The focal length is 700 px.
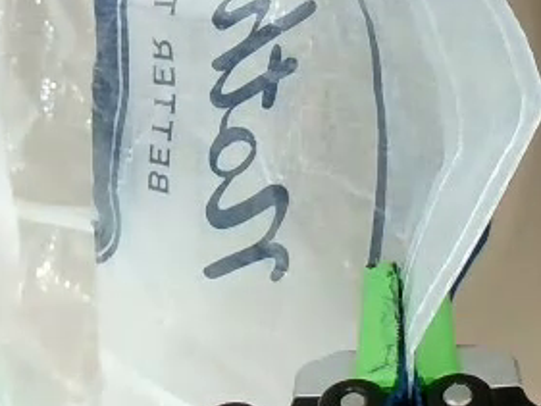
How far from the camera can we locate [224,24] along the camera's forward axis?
14.2cm

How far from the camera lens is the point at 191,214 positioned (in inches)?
6.28

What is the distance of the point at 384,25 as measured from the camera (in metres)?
0.12

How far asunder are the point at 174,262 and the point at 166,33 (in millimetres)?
55

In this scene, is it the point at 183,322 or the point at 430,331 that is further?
the point at 183,322

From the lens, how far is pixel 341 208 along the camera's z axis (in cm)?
13.6

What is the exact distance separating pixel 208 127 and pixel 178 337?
2.32 inches

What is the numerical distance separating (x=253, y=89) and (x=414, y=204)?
4.1 cm

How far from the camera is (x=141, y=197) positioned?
0.554ft

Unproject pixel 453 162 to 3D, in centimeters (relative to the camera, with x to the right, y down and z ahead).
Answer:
(3.2, -0.7, 12.2)

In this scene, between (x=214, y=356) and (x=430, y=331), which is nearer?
(x=430, y=331)

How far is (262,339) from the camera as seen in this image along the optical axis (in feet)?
0.52

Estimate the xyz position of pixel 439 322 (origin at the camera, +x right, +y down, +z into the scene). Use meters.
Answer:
(0.030, 0.022, 0.123)

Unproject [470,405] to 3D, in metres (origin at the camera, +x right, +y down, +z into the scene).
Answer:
(0.030, 0.031, 0.100)

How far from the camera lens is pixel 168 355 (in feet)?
0.61

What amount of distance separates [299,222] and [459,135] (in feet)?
0.13

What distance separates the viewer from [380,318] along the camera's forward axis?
0.402 feet

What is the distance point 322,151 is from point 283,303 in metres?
0.04

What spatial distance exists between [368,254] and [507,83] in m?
0.04

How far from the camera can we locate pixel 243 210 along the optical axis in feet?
0.49

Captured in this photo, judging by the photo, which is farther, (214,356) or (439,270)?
(214,356)
